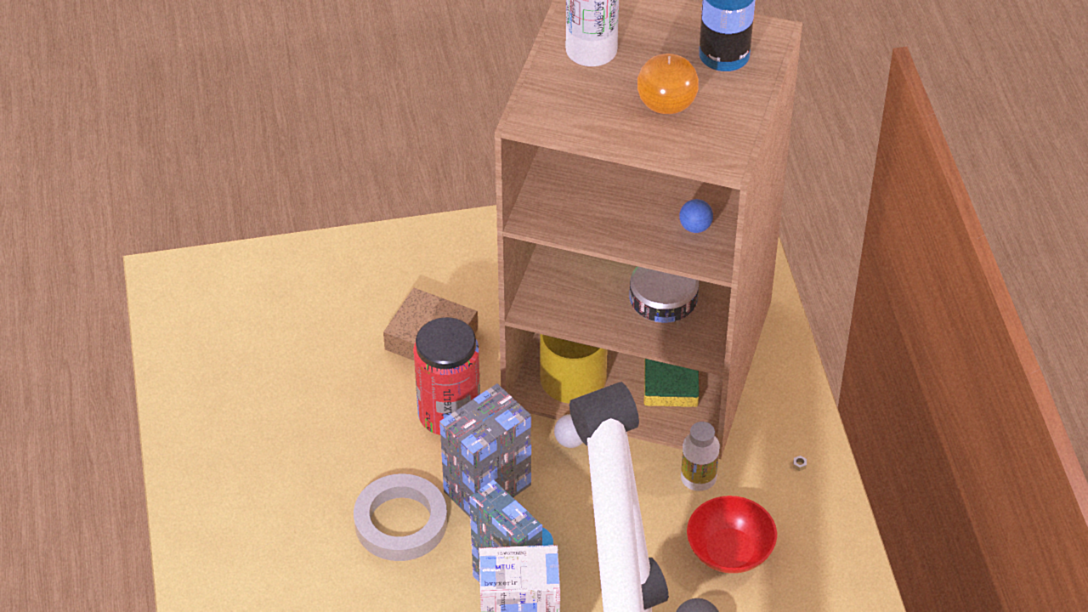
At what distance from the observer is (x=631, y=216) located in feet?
9.16

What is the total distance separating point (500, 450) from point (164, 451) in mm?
452

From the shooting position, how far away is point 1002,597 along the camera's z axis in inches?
119.98

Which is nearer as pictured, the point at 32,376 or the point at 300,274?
the point at 300,274

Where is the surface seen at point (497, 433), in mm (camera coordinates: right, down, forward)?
(-56, 153, 2826)

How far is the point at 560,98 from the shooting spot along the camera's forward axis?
2688 mm

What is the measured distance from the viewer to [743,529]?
2905 millimetres

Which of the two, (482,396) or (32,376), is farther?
(32,376)

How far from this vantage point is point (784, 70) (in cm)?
271.6

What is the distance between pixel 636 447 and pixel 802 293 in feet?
4.23

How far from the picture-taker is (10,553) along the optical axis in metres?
3.86

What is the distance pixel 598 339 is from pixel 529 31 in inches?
73.82

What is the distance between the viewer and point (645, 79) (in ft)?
8.64

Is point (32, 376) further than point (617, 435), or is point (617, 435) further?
point (32, 376)

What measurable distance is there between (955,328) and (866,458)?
0.61 meters

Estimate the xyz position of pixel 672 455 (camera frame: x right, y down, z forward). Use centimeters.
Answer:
(16.3, 18.9, 298.6)

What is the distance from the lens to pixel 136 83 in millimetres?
4569
